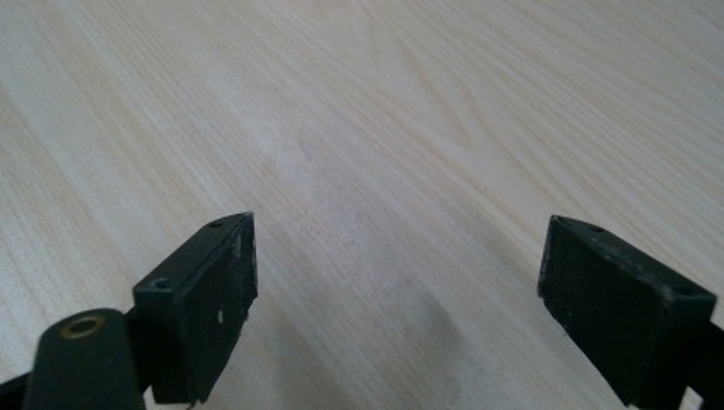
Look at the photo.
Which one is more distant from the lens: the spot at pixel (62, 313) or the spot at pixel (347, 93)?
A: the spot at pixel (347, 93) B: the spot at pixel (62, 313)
A
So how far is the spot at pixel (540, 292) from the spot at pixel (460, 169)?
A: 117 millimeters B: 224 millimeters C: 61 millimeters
C
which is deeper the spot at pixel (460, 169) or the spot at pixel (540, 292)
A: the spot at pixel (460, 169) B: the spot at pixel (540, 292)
A
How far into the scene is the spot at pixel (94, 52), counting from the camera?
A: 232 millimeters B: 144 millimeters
B
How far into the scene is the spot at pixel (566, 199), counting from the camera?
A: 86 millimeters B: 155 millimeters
B
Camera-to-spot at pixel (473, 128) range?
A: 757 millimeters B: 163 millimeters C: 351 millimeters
B
